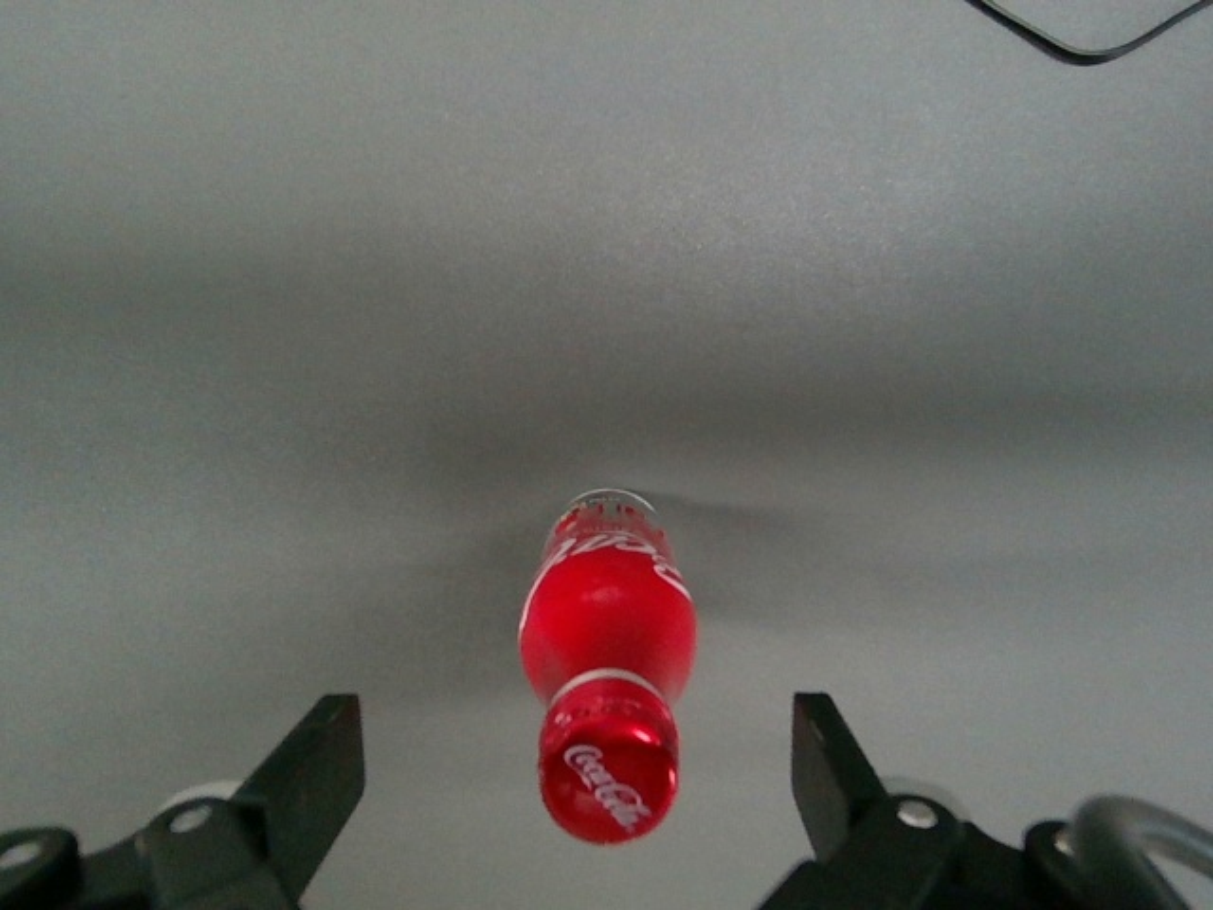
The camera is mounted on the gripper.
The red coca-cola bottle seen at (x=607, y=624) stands 17.7 centimeters high.
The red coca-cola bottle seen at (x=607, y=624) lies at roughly 17.2 centimeters from the camera.
